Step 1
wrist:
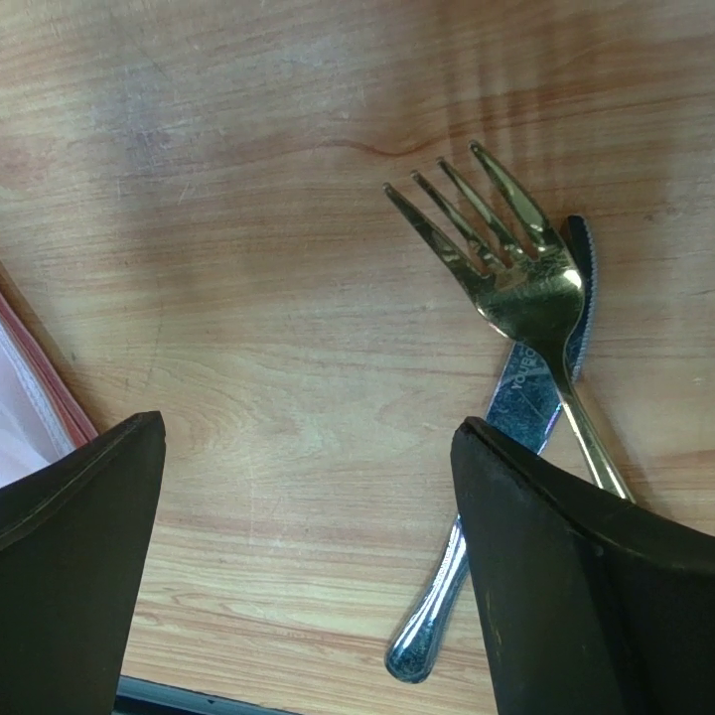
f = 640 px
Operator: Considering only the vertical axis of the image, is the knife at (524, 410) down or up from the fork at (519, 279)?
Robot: Down.
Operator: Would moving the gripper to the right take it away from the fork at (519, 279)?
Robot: No.
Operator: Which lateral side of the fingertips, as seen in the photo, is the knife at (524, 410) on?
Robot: Right.
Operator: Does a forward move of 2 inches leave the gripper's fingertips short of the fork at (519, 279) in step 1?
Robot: No.
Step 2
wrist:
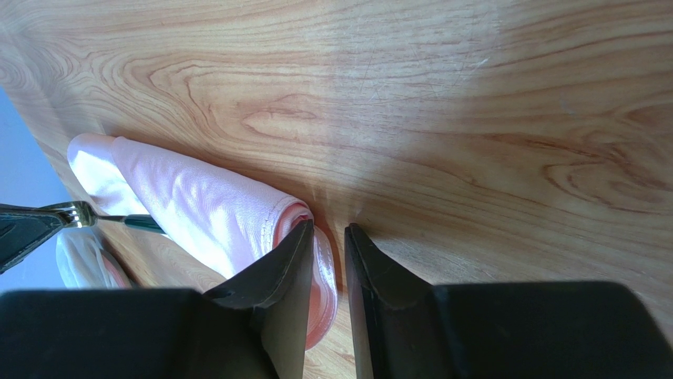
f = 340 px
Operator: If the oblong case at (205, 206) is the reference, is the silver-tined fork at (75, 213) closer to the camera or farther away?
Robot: Farther.
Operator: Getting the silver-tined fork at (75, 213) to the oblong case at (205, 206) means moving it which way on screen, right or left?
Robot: Right.
